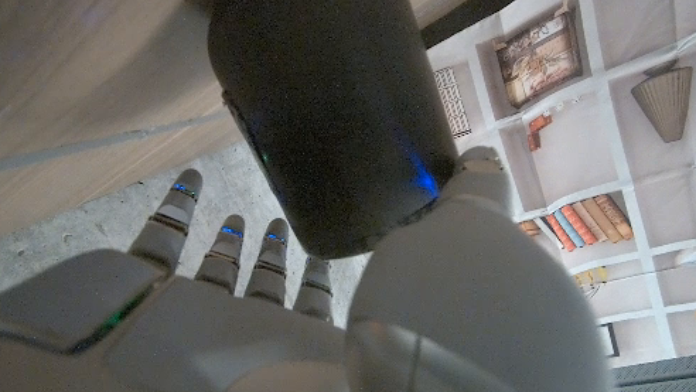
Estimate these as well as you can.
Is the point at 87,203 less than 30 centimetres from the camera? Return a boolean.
False

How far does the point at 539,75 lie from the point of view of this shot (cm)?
66.2

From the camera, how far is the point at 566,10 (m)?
0.627

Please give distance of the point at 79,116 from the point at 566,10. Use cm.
75.1

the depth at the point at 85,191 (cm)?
34.0

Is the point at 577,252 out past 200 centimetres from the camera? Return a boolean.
False

